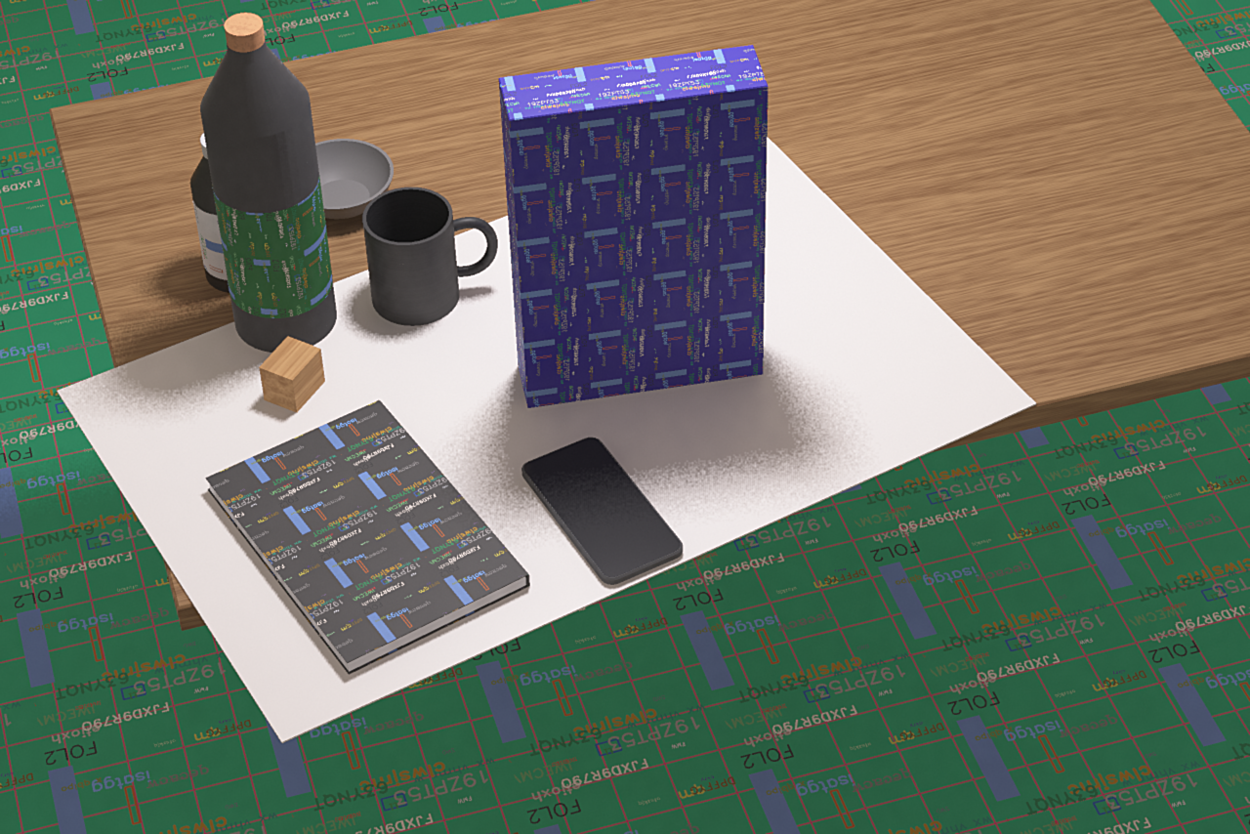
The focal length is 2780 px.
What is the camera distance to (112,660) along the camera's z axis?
3035 mm

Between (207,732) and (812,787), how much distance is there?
2.122 ft

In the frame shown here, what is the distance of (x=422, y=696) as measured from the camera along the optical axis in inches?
117.68

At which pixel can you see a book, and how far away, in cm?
(366, 535), 218.4 cm

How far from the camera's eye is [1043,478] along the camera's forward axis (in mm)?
3204

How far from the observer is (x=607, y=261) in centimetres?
220.7

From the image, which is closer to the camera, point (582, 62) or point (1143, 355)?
point (1143, 355)

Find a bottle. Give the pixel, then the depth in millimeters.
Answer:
(268, 193), 2237 millimeters

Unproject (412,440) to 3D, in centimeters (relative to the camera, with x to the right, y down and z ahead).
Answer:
(-17.3, 1.9, 225.9)

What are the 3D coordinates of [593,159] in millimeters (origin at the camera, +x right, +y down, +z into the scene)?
(-24, -198, 2132)

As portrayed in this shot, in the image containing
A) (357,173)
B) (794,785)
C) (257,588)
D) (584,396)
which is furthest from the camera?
(794,785)

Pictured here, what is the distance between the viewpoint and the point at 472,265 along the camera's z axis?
2.39 metres

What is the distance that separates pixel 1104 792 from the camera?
2877mm

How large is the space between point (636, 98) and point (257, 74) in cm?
30.9

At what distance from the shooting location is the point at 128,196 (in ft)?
8.25

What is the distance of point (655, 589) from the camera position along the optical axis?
309.3 centimetres

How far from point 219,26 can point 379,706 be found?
1267 millimetres

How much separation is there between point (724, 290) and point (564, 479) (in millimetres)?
201

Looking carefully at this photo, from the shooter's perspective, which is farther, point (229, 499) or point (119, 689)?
point (119, 689)
